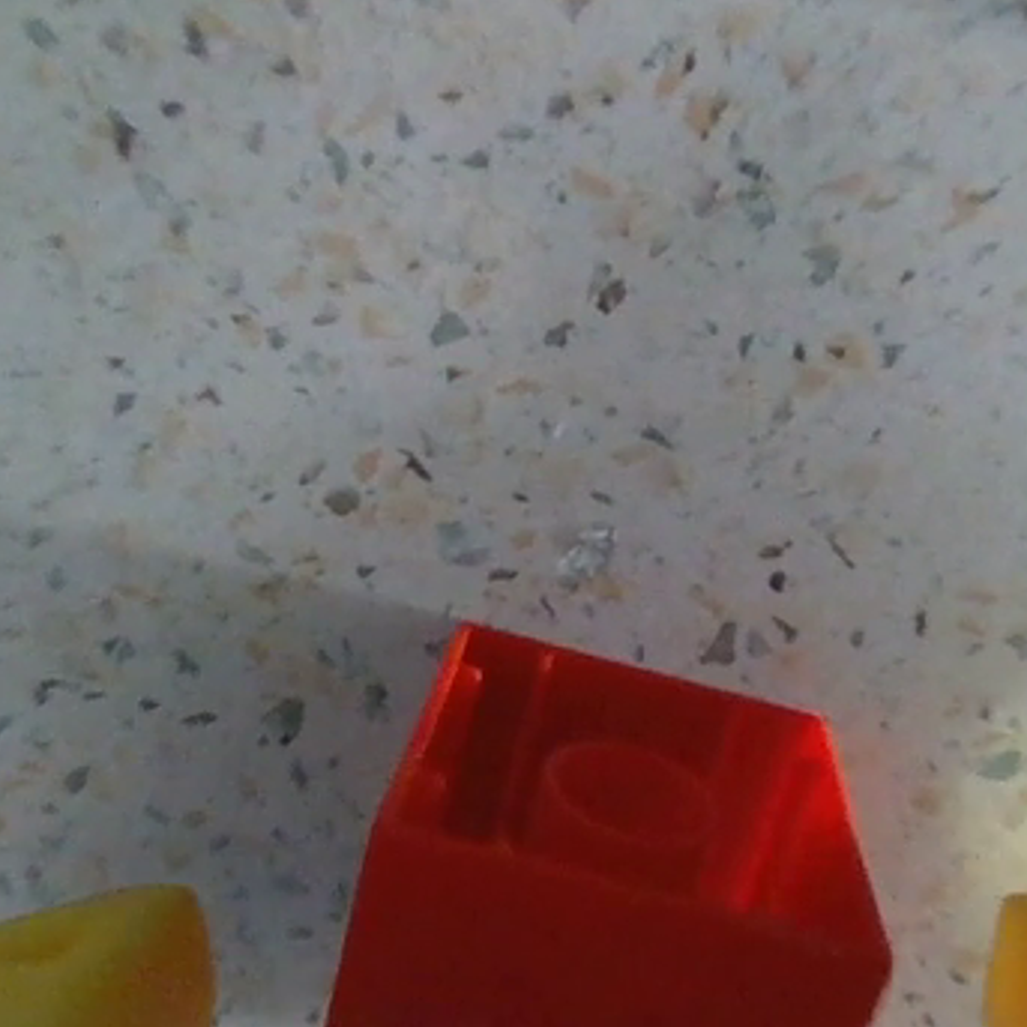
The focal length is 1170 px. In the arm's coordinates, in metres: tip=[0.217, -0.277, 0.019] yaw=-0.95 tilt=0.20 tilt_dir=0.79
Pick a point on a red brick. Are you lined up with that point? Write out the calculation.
Red brick: pixel (582, 974)
Going straight down, the gripper lands at: (596, 950)
Gap right in the picture ≈ 0.000 m
Gap up in the picture ≈ 0.015 m (measured parallel to the ground, though from here the point appears below the landing spot)
Picture right, in the arm's axes = (cos(yaw), sin(yaw)) = (cos(-0.95), sin(-0.95)) = (0.582, -0.813)
Picture up, in the arm's axes = (-sin(yaw), cos(yaw)) = (0.813, 0.582)
Move = gap right · picture right + gap up · picture up = 0.000 · (0.582, -0.813) + 0.015 · (0.813, 0.582) = (0.012, 0.009) m
Target = tip + move = (0.217, -0.277) + (0.012, 0.009) = (0.229, -0.268) m
Distance to move = √(0.012² + 0.009²) = 0.015 m
Lined up (within 0.02 m)? 0.015 < 0.02, so yes
